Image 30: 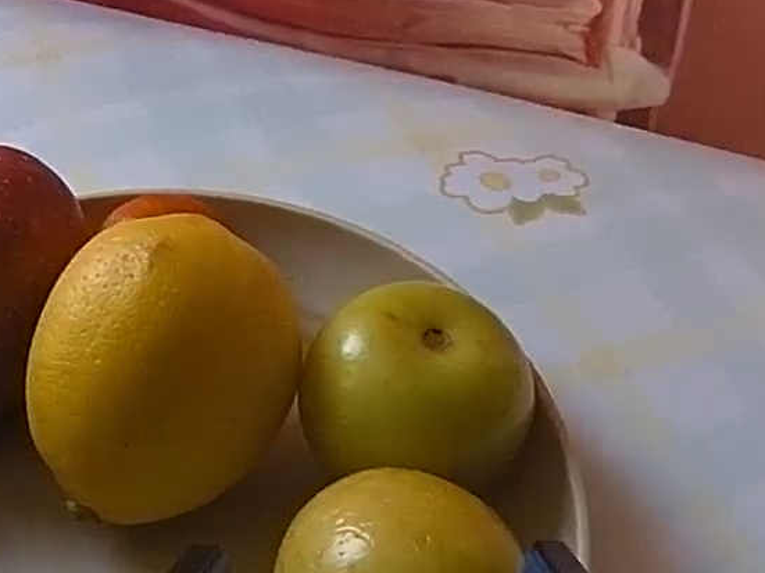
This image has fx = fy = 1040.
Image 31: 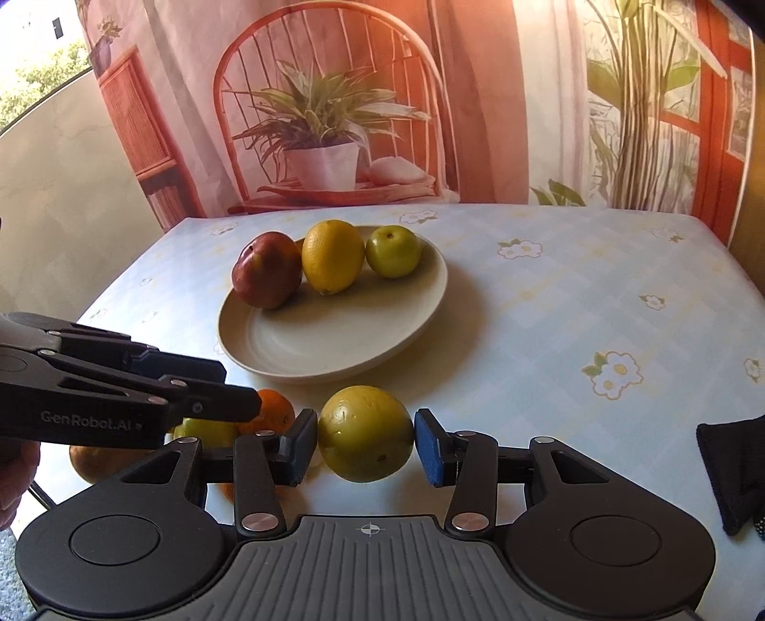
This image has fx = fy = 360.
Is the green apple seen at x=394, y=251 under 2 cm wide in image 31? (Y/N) N
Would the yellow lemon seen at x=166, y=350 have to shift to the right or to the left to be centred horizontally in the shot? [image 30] right
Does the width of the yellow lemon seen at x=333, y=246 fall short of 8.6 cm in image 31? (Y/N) Y
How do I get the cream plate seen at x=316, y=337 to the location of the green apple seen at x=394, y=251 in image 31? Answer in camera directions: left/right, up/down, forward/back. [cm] right: 6.2 cm, up: 7.1 cm and forward: 0.4 cm
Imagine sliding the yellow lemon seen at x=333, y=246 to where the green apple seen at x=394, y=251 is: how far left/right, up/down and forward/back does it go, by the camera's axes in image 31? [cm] right: 5.0 cm, down: 0.3 cm and forward: 0.3 cm
